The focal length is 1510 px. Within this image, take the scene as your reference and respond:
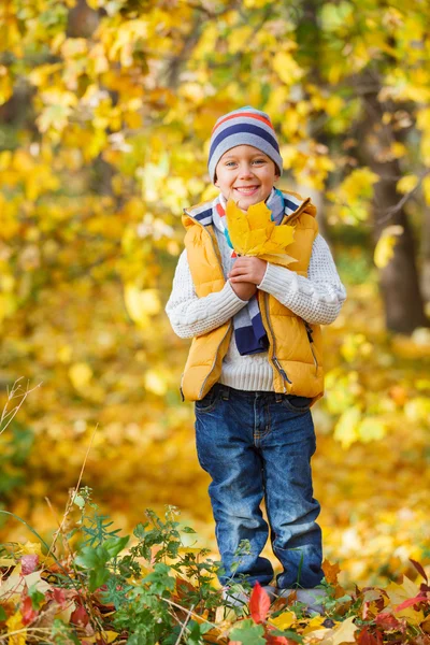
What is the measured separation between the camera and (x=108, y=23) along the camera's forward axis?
765 cm

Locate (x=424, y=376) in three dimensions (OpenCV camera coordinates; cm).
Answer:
(236, 61, 1708)

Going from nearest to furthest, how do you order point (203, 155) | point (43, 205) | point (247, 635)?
point (247, 635) < point (203, 155) < point (43, 205)

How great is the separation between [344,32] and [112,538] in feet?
18.9

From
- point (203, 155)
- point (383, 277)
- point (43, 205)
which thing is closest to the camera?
point (203, 155)

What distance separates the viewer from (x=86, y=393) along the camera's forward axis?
1697 centimetres

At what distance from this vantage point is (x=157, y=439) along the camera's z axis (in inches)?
589

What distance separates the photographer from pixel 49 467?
43.6ft

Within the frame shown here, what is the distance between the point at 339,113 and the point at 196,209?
4.92m

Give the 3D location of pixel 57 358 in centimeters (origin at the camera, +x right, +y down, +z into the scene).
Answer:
(-197, 45, 1891)

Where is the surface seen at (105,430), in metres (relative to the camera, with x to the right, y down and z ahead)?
(-1.09, 1.07, 15.04)

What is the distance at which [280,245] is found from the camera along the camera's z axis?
4734mm

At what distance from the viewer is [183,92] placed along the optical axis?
8437mm

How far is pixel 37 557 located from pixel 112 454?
9170 mm

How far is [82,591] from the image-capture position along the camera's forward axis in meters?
4.48

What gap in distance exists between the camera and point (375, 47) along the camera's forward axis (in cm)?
922

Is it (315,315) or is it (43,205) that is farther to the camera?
(43,205)

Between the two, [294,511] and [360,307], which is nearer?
[294,511]

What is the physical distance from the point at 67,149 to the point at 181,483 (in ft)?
9.94

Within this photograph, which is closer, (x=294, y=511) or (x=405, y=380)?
(x=294, y=511)

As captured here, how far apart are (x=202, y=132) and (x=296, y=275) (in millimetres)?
3348

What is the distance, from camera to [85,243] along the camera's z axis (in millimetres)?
10781

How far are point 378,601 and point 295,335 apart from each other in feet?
3.56
